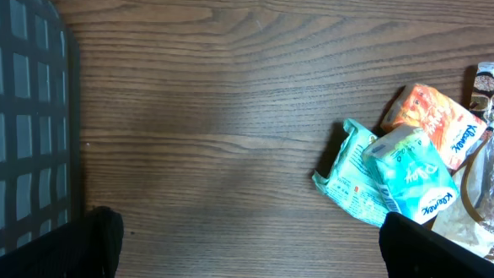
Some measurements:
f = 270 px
For alignment with the grey basket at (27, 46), how much vertical motion in the tool frame does the gripper need?
(A) down: 4.3 centimetres
(B) up: 4.3 centimetres
=> (B) up: 4.3 centimetres
Fingertips to the orange packet, what's the distance?
(A) 44.8 centimetres
(B) 11.8 centimetres
(C) 6.0 centimetres
(D) 23.0 centimetres
=> (D) 23.0 centimetres
left or right of the gripper, the grey basket?
(A) left
(B) right
=> (A) left
